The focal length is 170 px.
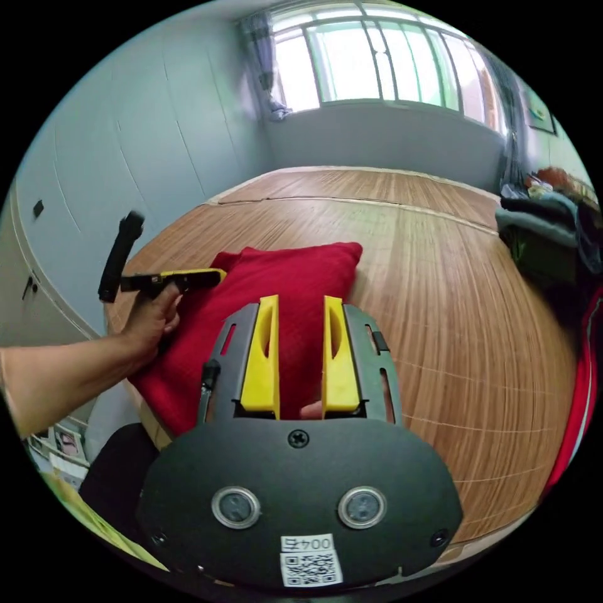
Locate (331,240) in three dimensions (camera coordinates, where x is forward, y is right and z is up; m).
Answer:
(0.448, 0.083, 0.179)

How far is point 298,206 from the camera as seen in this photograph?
0.642 m

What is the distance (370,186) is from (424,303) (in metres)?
0.766

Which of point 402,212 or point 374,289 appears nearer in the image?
point 374,289

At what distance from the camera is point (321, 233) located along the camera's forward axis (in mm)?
478

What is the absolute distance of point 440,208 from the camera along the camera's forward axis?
0.518 m

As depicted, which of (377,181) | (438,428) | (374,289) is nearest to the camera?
(438,428)

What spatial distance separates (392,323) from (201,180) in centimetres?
213.9

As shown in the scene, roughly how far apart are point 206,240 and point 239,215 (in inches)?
8.17

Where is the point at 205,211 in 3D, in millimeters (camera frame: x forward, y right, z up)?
(876, -579, 573)

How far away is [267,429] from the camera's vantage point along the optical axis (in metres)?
0.047

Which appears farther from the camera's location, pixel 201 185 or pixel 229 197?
pixel 201 185

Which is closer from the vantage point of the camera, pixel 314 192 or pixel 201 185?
pixel 314 192

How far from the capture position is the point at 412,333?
252 millimetres

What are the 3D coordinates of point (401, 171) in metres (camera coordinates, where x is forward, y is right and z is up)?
(0.968, 0.770, 1.033)

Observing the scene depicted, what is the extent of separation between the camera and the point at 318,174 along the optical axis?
103.6cm

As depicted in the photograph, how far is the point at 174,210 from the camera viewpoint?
130.5cm

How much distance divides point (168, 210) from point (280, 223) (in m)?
1.535

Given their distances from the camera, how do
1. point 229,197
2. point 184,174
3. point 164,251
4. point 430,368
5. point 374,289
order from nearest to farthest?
point 430,368 < point 374,289 < point 164,251 < point 229,197 < point 184,174

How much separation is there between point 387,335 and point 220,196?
1.319 m

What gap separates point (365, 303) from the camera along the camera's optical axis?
1.008 feet

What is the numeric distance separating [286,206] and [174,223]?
772 millimetres

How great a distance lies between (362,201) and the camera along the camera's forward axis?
0.599 meters
